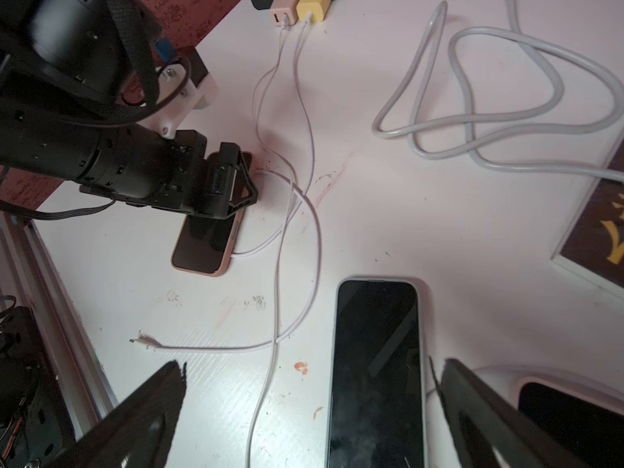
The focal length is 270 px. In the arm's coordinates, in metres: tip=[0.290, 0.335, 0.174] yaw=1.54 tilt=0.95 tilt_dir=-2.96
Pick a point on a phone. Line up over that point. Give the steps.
Phone: at (377, 435)
Where the gripper would land: (357, 370)
Error right in the picture: about 0.012 m
Error up in the picture: about -0.041 m
Picture right, in the arm's axes = (cos(yaw), sin(yaw)) = (cos(1.54), sin(1.54)) = (0.031, 1.000)
Picture up, in the arm's axes = (-sin(yaw), cos(yaw)) = (-1.000, 0.031)
Move = error right * picture right + error up * picture up = 0.012 * (0.031, 1.000) + (-0.041) * (-1.000, 0.031) = (0.041, 0.011) m
Goal = tip + move = (0.290, 0.335) + (0.041, 0.011) = (0.331, 0.346) m
Distance to move = sqrt(0.041^2 + 0.011^2) = 0.042 m
Lined up before the move (within 0.02 m)? 0.042 >= 0.02, so no
